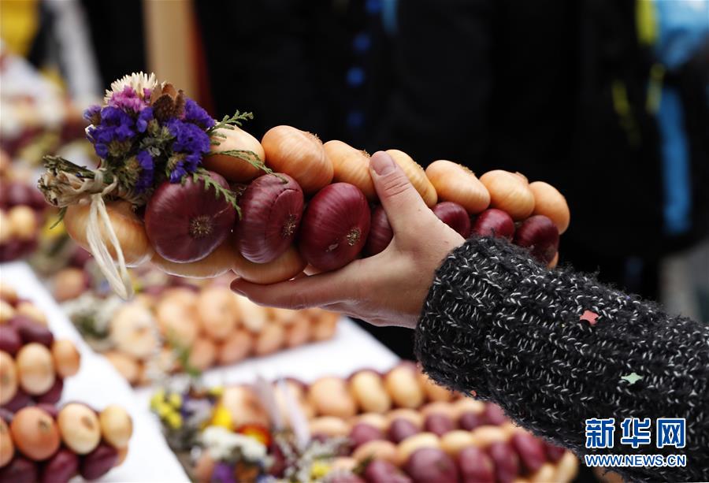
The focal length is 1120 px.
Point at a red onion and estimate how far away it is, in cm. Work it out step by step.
Pixel: (188, 219)
Edges: (150, 240), (228, 187)
Apparent size = √((228 - 150)² + (240 - 187)²) = 94 px
Real size ≈ 6.3 cm
Distance = focal length · real size / apparent size = 1120 · 6.3 / 94 = 75.1 cm
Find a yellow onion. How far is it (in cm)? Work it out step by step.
Pixel: (120, 227)
Edges: (66, 212), (152, 247)
Apparent size = √((152 - 66)² + (247 - 212)²) = 93 px
Real size ≈ 6.2 cm
Distance = focal length · real size / apparent size = 1120 · 6.2 / 93 = 74.7 cm
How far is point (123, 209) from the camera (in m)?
0.749
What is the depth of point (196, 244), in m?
0.752
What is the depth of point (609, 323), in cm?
73.9
